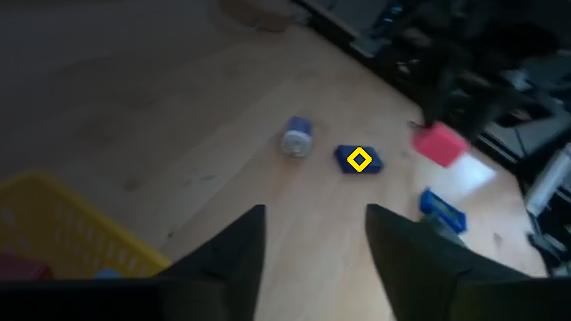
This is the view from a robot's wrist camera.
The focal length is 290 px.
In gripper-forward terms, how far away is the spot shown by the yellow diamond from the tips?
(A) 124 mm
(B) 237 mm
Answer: B
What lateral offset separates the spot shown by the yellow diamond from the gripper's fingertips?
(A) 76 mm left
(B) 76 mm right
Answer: B
